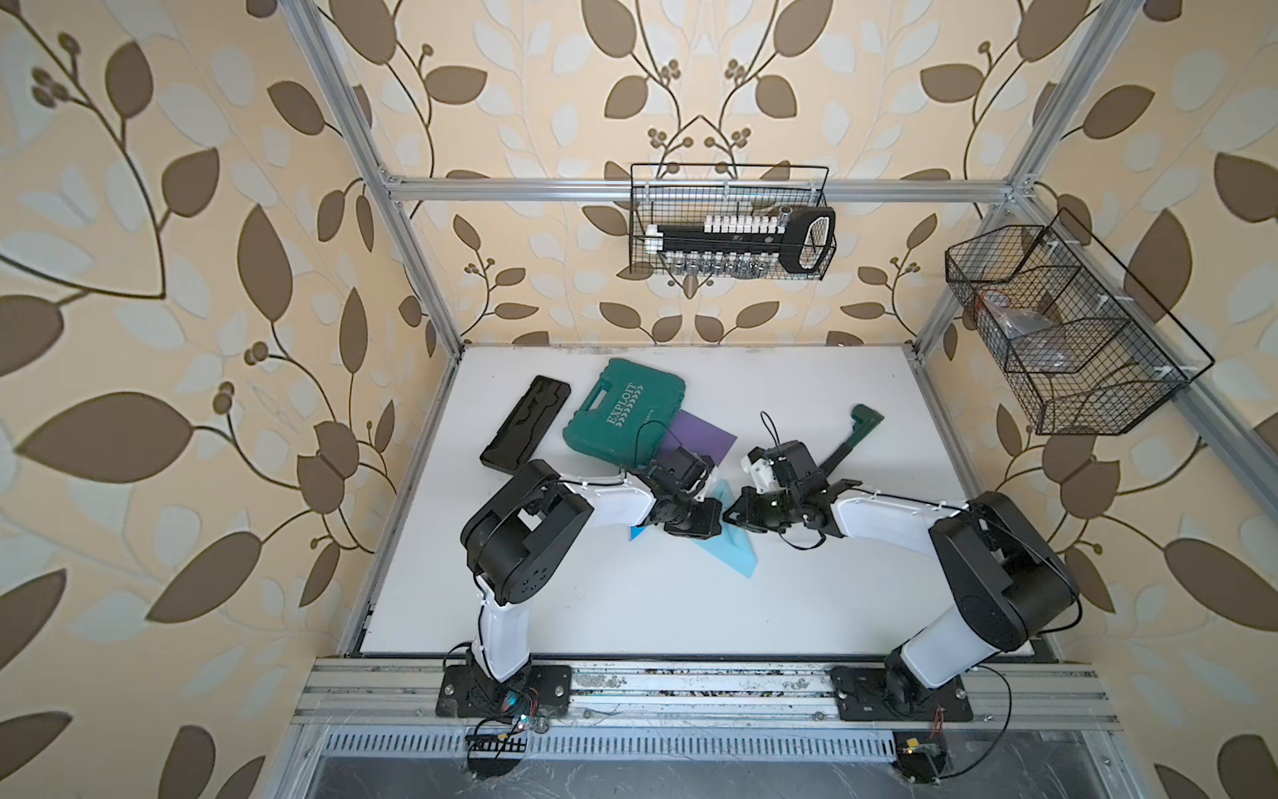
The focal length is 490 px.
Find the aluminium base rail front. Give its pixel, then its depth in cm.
(605, 696), 75.6 cm
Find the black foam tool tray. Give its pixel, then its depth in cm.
(517, 441), 103.7 cm
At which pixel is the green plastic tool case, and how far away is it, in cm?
(627, 417), 103.0 cm
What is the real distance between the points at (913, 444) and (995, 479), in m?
0.164
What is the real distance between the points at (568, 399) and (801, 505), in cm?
60.3
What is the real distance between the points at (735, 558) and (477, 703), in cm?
45.9
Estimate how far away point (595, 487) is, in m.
0.581
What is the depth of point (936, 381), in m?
1.223
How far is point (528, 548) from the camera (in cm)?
49.8
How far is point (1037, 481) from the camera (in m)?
0.888
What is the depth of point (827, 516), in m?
0.674
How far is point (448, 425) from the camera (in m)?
1.104
